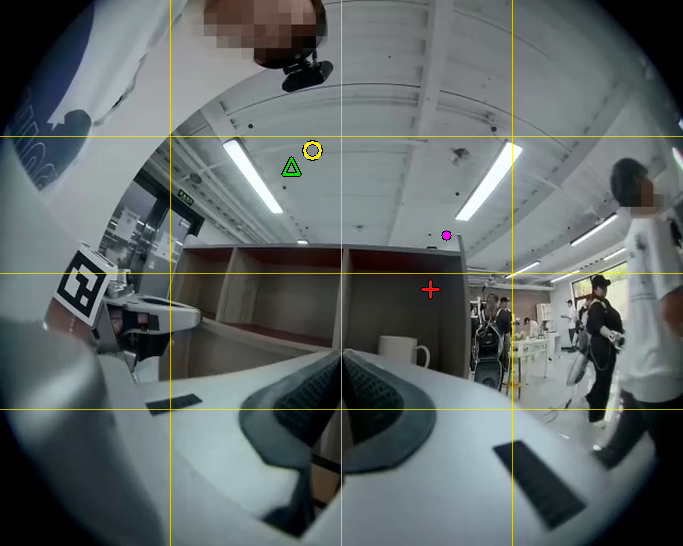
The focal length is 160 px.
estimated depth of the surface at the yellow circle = 1.66 meters.
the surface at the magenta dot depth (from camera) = 2.91 meters.
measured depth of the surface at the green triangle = 1.90 meters.
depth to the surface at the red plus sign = 0.41 meters.
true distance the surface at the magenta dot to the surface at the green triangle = 3.05 meters.
